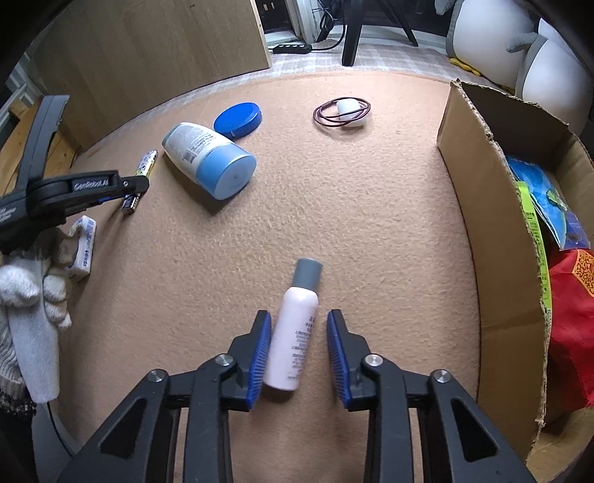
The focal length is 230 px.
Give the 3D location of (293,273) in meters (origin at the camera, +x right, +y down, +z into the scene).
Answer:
(-0.003, 0.010, 0.140)

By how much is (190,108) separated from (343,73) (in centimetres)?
21.1

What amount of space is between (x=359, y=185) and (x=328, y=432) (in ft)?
0.527

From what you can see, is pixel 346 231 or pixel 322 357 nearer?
pixel 322 357

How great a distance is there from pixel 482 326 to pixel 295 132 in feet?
0.676

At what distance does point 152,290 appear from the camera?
0.520ft

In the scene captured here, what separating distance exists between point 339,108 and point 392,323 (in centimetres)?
17.7

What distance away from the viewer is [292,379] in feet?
0.351

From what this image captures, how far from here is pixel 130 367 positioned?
14.1 centimetres

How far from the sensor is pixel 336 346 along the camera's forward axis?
0.304ft

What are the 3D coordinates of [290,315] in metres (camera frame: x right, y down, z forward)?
(-0.004, 0.029, 0.114)

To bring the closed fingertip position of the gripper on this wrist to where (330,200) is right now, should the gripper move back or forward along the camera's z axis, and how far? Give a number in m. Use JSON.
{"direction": "forward", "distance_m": 0.022}

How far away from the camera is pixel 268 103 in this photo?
20.7cm

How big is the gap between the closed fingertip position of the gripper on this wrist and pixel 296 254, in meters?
0.041

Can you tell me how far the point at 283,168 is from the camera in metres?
0.169

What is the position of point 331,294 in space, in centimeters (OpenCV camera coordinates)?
(2.0, 2.1, 13.1)

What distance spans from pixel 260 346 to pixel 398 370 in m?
0.057

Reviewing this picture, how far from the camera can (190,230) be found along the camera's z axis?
0.168 metres

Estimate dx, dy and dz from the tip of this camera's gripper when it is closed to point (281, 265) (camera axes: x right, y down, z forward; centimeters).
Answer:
(-1.1, -3.2, 1.4)

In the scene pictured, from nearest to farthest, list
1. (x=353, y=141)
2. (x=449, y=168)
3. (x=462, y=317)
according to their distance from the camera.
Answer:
1. (x=462, y=317)
2. (x=449, y=168)
3. (x=353, y=141)

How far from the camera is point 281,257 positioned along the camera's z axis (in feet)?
0.476

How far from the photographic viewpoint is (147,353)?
0.464 ft

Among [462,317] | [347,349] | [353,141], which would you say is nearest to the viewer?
[347,349]

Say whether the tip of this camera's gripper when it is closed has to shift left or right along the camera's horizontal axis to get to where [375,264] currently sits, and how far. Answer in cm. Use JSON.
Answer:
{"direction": "right", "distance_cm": 4.5}

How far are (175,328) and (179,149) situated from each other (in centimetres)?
15.5

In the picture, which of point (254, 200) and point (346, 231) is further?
point (254, 200)

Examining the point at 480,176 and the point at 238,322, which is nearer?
the point at 480,176
